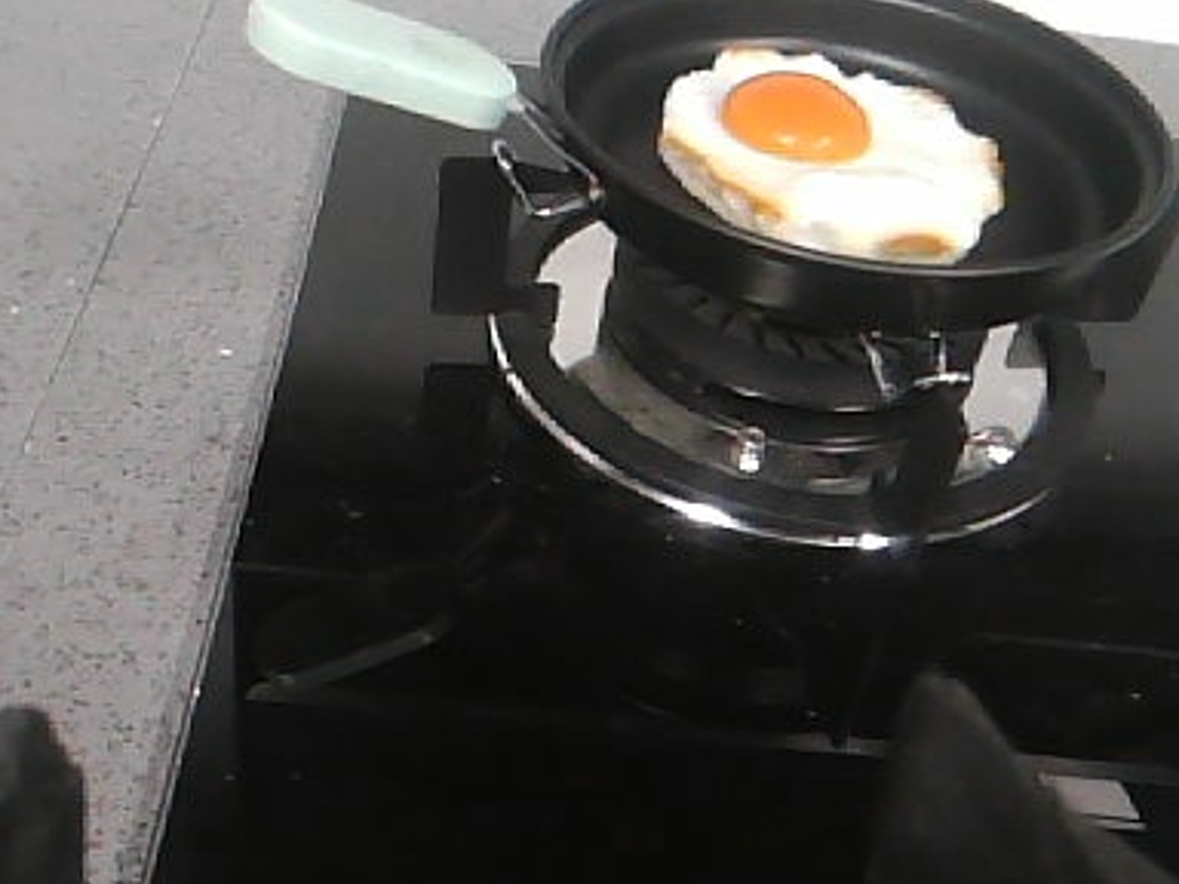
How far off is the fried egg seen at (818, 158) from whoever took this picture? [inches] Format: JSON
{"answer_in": 15.5}
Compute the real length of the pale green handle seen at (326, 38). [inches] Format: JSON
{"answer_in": 2.4}
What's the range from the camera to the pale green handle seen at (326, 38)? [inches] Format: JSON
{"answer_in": 13.1}
